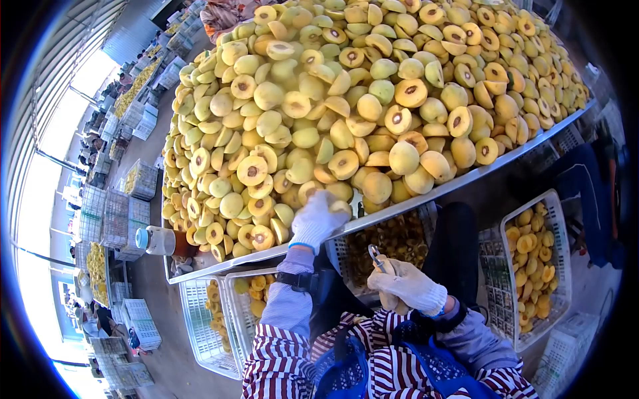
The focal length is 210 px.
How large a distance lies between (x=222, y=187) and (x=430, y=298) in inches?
20.36

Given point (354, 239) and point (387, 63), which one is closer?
point (387, 63)

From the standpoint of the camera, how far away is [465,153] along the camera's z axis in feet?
1.124

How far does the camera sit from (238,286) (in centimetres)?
74.0

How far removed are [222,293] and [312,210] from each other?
62.1 cm

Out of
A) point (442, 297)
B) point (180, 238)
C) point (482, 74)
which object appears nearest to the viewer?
point (442, 297)

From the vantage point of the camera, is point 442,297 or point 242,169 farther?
point 242,169

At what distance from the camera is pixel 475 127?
0.340 m

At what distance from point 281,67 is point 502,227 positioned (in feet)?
2.579

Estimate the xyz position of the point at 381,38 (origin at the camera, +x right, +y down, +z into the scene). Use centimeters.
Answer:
(15.1, -38.4, 37.2)

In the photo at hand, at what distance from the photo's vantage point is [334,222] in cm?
40.9

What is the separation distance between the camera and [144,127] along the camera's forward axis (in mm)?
2072

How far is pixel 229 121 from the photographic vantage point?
0.479 m

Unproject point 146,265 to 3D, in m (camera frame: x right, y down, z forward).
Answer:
(-1.703, 0.679, 1.395)

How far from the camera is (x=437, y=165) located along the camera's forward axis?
0.344m

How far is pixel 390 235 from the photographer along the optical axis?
774 mm

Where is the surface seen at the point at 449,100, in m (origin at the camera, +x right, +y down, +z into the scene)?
(0.289, -0.211, 0.348)

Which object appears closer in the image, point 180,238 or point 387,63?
point 387,63

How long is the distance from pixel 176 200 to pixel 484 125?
985 mm

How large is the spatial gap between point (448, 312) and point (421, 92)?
42.1cm

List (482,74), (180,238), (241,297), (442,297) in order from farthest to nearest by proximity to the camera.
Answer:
(241,297)
(180,238)
(482,74)
(442,297)

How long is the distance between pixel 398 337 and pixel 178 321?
172.4 centimetres

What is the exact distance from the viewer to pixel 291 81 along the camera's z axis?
451 millimetres
